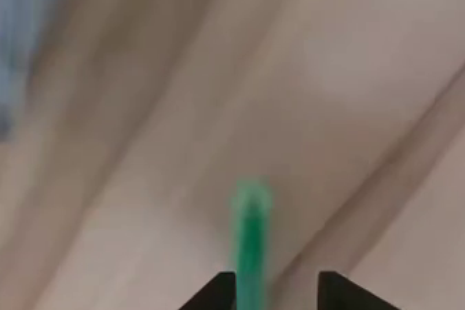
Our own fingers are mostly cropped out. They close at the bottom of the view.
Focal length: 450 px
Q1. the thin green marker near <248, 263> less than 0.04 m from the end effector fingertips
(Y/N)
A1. Y

